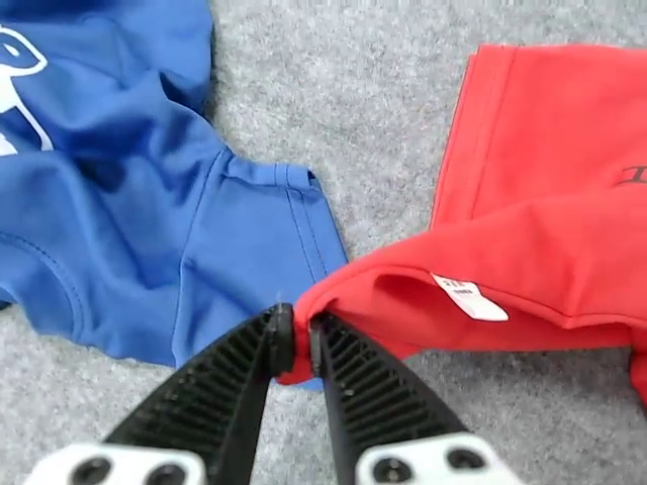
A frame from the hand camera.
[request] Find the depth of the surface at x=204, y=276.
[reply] 21.2cm
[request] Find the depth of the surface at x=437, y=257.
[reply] 14.1cm
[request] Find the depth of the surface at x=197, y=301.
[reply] 19.9cm
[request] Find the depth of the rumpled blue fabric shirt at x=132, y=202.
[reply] 21.7cm
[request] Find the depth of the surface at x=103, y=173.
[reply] 21.5cm
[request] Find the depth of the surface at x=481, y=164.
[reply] 20.2cm
